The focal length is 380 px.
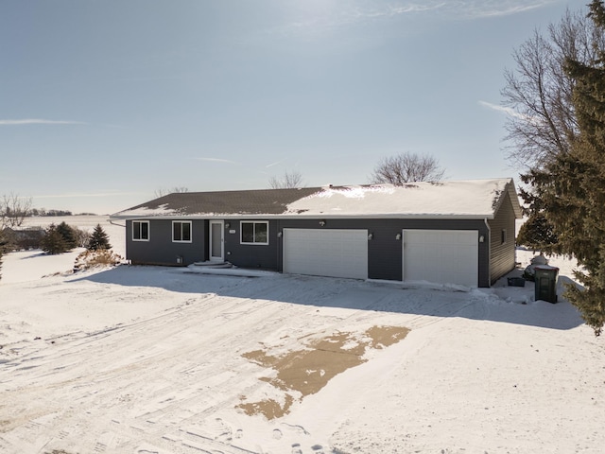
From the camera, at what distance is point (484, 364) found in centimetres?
596

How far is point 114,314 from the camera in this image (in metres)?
9.64

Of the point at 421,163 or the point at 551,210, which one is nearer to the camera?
the point at 551,210

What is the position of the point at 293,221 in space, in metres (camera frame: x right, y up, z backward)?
(-0.36, 0.21, -15.09)

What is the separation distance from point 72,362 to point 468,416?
6226mm

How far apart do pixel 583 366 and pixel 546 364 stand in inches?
20.0

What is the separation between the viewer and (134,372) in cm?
604

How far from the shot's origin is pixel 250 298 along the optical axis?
445 inches

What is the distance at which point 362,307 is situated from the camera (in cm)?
1009

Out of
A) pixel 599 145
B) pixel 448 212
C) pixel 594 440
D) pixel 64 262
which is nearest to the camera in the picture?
pixel 594 440

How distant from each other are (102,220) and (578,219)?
2850 inches

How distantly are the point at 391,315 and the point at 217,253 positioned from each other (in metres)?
9.93

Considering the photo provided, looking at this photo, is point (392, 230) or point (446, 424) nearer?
point (446, 424)

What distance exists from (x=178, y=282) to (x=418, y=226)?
28.0ft

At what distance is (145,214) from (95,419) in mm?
15405

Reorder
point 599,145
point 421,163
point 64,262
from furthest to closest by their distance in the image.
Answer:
1. point 421,163
2. point 64,262
3. point 599,145

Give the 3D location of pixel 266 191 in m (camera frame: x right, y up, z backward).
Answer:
(-1.93, 1.88, -20.05)

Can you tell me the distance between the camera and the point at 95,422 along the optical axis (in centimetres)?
449

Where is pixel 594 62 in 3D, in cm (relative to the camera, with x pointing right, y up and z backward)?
(381, 214, -494)

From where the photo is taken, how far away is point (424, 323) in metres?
8.62

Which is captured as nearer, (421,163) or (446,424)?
(446,424)

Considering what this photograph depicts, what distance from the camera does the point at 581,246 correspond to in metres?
5.46

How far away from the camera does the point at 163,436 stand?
416 cm
